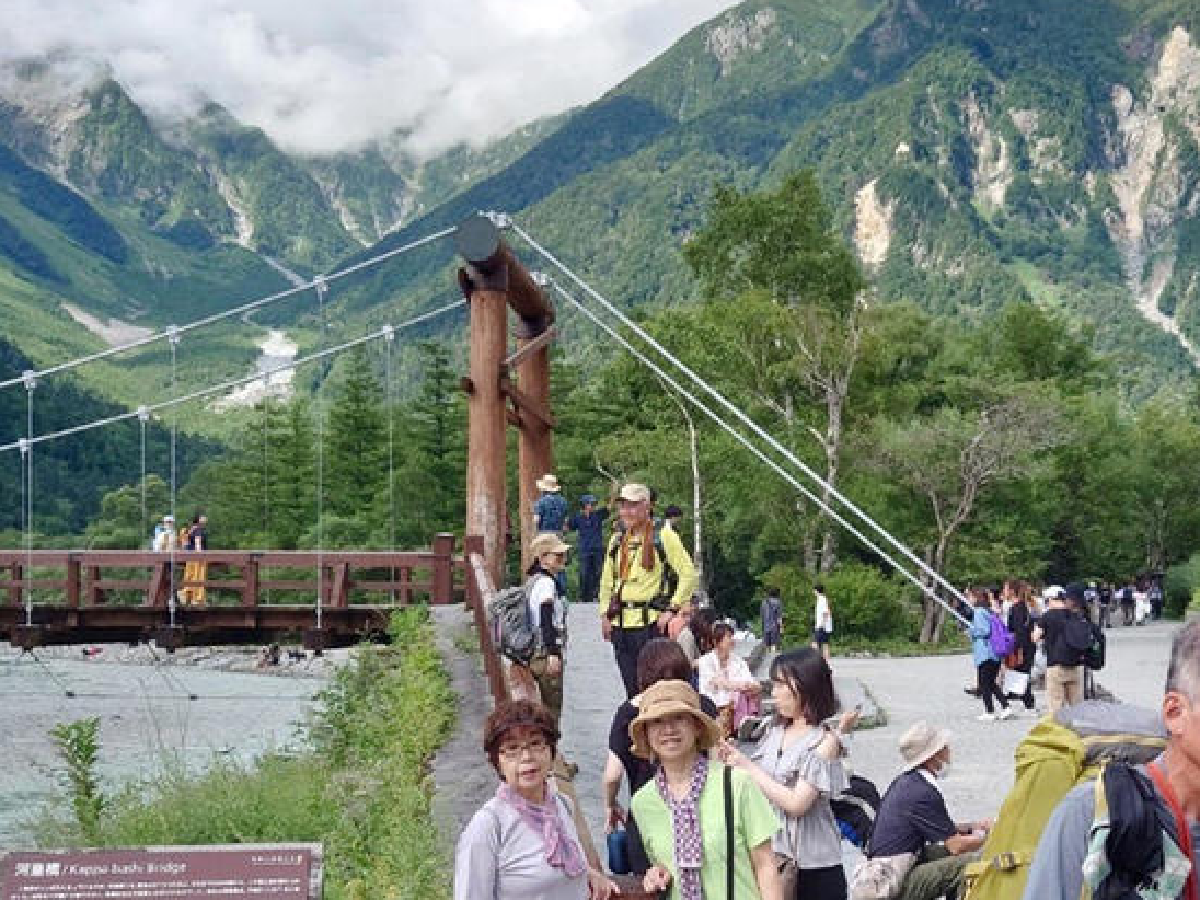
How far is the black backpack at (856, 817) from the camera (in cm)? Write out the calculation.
Edges: (864, 777), (844, 840)
True size ≈ 22.9 cm
Size in pixels = √((864 - 844)² + (840 - 777)²) = 66 px
Focal length ≈ 1400 px
Distance from the camera = focal length × true size / size in pixels = 1400 × 22.9 / 66 = 485.8 cm
